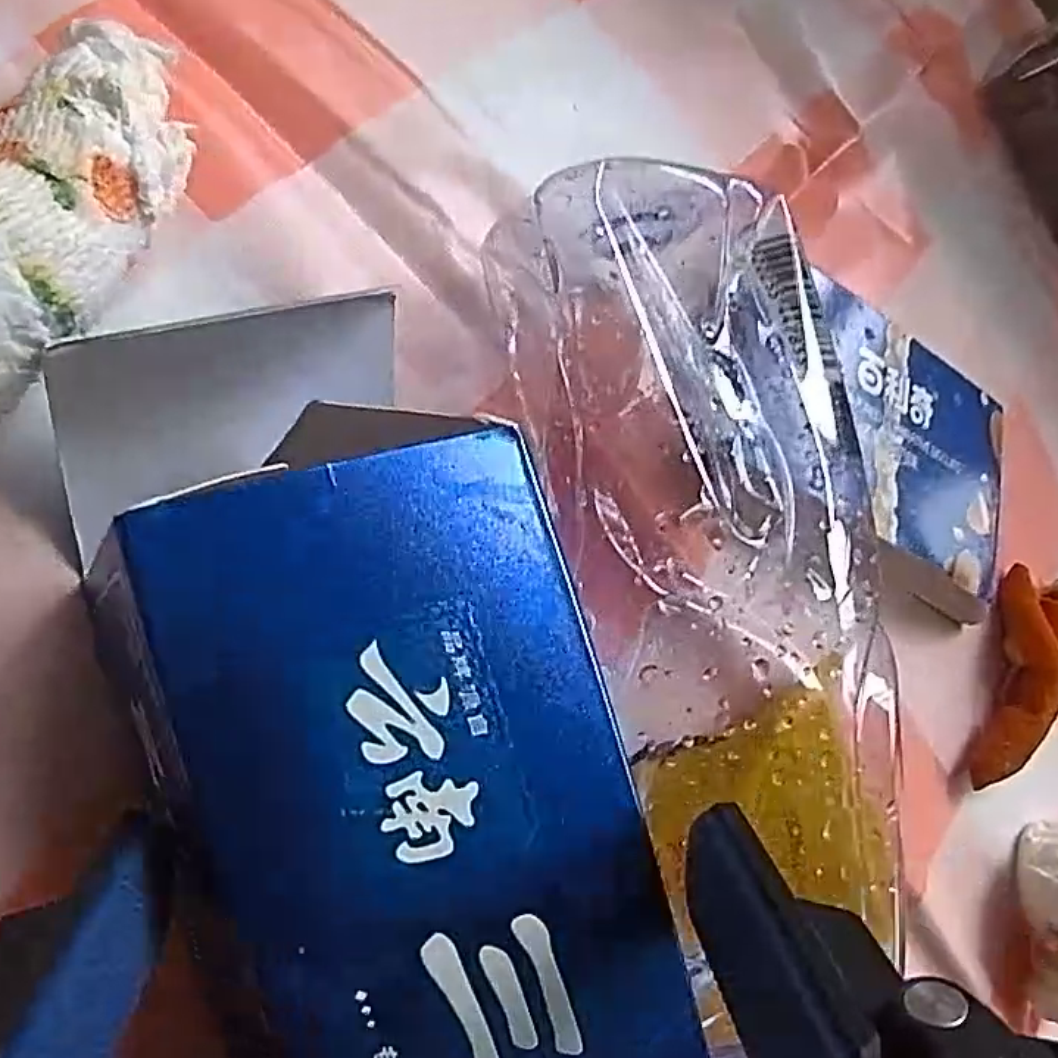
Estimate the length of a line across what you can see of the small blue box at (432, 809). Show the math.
Physical size: about 5.6 cm
Edge pixels: (200, 884), (621, 750)
Size in pixels = sqrt((621 - 200)^2 + (884 - 750)^2) = 442 px
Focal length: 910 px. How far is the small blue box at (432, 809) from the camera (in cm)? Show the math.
Distance = focal length * physical size / size in pixels = 910 * 5.6 / 442 = 11.5 cm
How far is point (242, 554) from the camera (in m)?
0.10
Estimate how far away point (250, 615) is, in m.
0.10
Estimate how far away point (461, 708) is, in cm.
11.0
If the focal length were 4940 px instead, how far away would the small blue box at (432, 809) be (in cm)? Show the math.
Distance = focal length * physical size / size in pixels = 4940 * 5.6 / 442 = 62.6 cm
